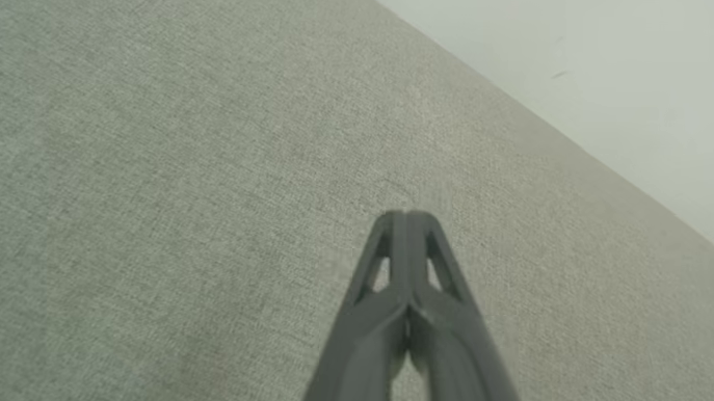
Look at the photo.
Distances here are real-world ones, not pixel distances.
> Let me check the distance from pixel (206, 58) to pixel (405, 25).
Measured in 3D, the distance from pixel (206, 58) to pixel (405, 25) is 218 mm.
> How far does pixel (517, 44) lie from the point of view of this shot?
In this image, the depth of pixel (517, 44) is roughly 620 mm.
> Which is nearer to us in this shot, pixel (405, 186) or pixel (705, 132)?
Weighing pixel (405, 186) against pixel (705, 132) for camera distance, the nearer is pixel (405, 186).
